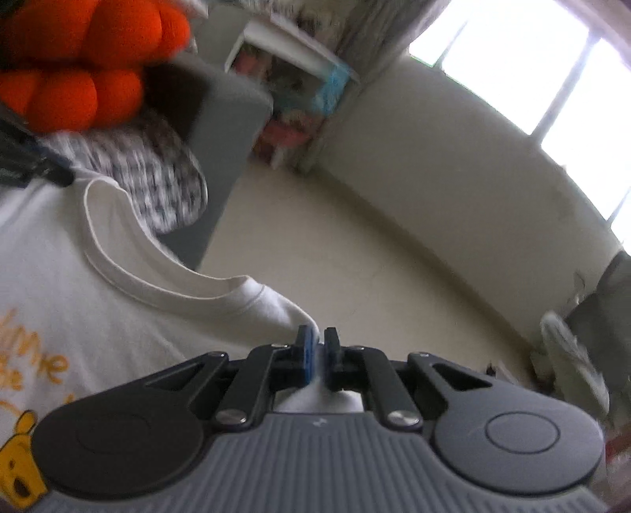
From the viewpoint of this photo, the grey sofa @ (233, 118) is 1.5 ft away.
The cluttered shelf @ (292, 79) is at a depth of 4.8 ft.
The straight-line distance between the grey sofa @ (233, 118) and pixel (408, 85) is 5.0 ft.
